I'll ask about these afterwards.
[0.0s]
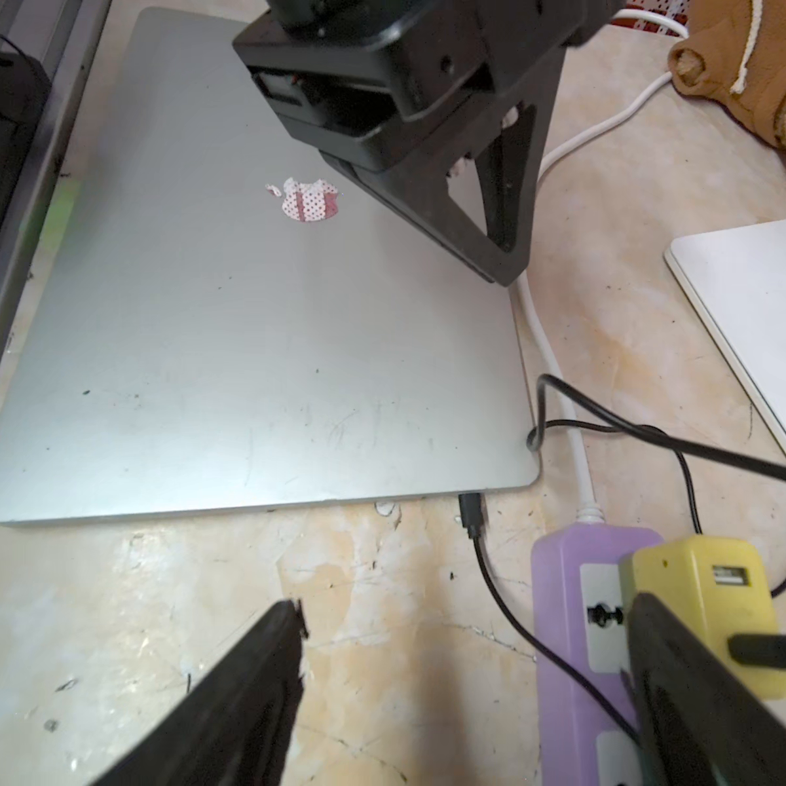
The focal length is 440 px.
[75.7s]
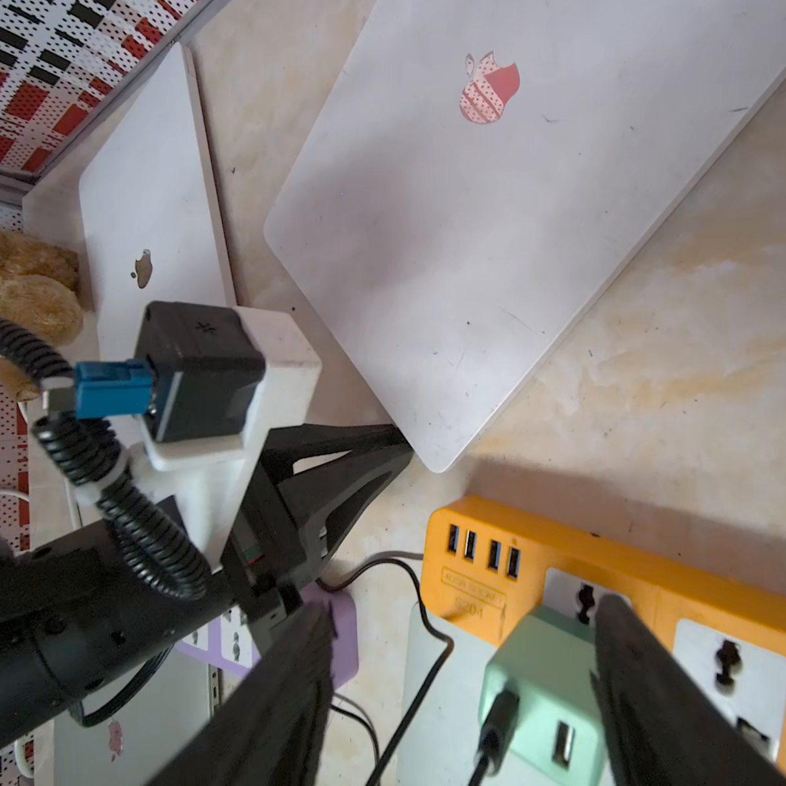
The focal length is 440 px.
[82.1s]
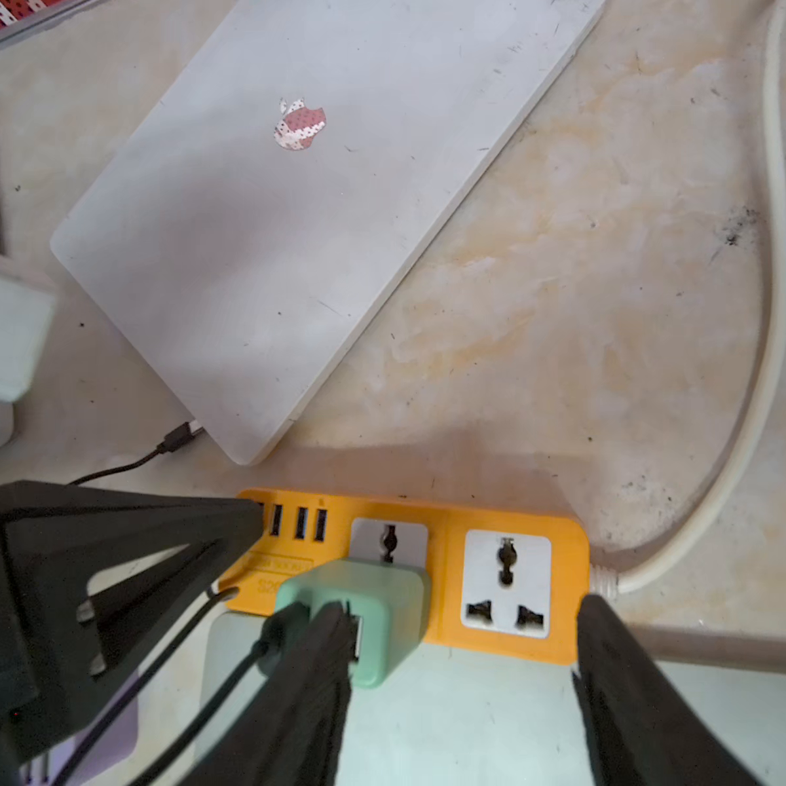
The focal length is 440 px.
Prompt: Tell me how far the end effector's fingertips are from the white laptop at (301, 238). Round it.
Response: About 21 cm

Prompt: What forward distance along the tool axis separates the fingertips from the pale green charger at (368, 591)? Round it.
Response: About 3 cm

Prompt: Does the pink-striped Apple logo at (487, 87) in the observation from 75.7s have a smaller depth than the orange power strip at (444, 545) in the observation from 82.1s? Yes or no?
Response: No

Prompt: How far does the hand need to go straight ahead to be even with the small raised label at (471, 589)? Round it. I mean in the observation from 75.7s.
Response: About 8 cm

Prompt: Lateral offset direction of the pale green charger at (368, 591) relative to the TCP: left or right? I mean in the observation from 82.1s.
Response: Left

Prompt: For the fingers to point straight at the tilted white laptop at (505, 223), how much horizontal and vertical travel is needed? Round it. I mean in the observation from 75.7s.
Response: Right 2 cm, then up 6 cm

